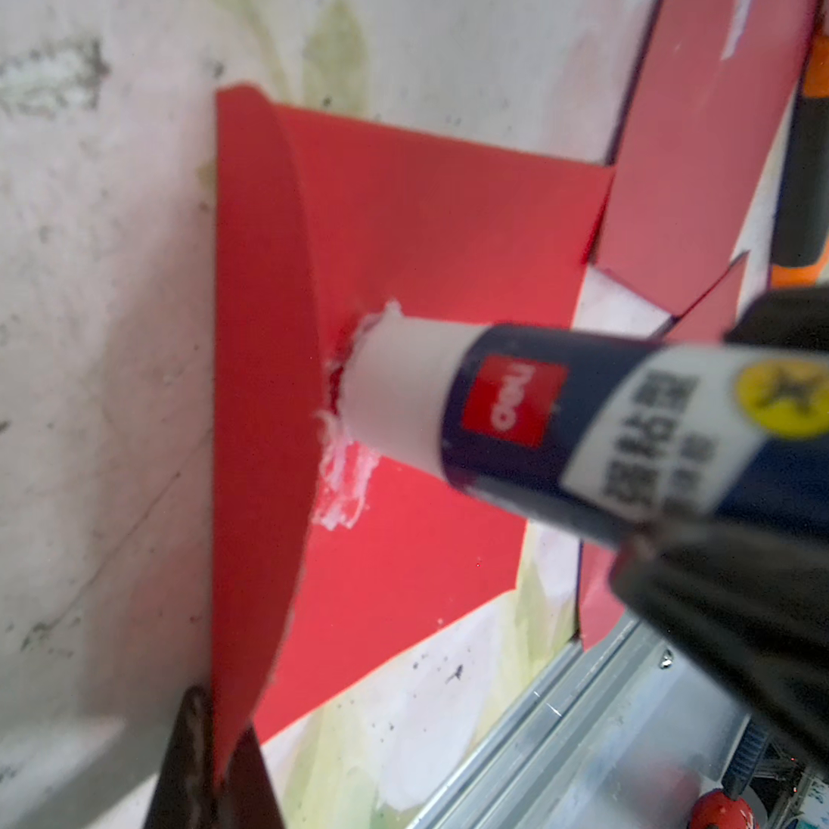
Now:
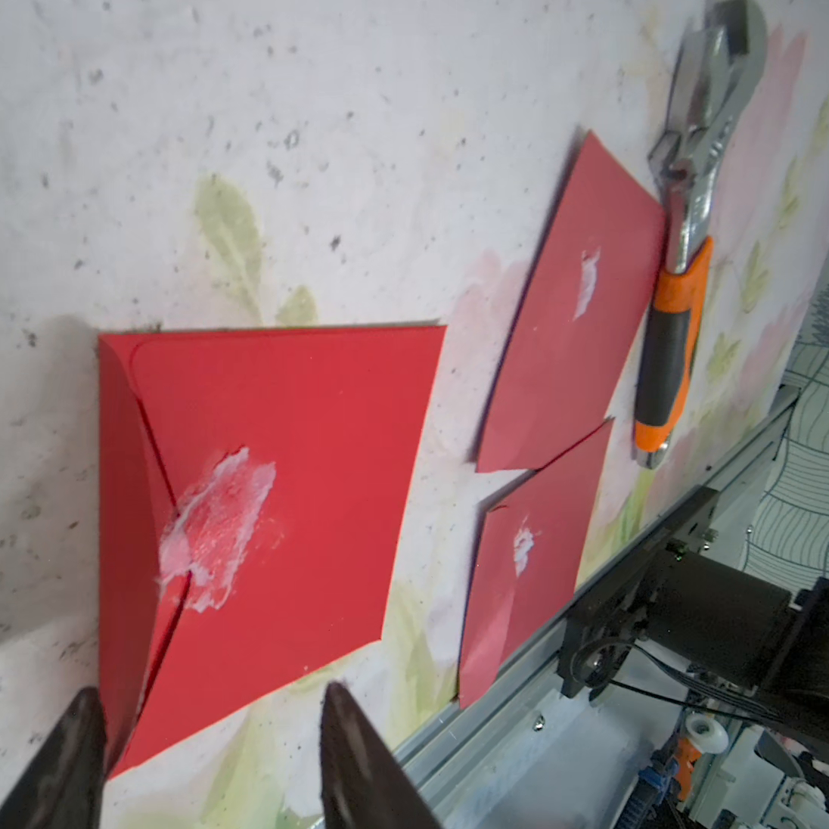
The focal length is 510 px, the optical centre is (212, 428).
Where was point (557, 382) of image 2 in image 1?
[691, 201]
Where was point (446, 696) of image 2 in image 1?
[563, 637]
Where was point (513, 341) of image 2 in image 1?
[641, 129]
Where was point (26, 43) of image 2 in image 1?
out of view
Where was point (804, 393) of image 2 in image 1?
out of view
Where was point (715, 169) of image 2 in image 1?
out of view
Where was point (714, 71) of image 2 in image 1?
out of view
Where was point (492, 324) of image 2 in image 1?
[614, 100]
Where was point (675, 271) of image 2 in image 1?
out of view
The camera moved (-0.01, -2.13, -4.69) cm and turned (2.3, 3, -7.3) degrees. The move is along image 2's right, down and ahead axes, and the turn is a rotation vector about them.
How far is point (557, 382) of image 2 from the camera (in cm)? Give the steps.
Match in image 1: (691, 201)
Lens distortion: small, but non-square pixels can throw off triangulation
Depth by eye ~ 20.7 cm
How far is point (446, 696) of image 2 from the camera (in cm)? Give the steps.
Match in image 1: (563, 637)
Lens distortion: small, but non-square pixels can throw off triangulation
Depth by eye ~ 24.6 cm
